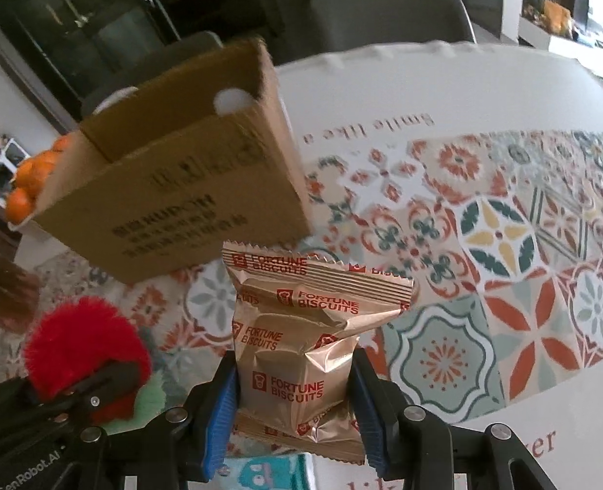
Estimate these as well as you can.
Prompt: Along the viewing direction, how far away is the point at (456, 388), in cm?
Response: 19.0 cm.

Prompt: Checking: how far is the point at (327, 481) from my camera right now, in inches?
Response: 6.9 in.

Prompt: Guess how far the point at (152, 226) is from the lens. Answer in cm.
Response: 23.1 cm.

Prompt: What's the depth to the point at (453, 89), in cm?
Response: 36.7 cm.

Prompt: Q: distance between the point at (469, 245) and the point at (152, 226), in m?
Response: 0.280 m.

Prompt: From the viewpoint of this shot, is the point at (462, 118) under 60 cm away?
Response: Yes.

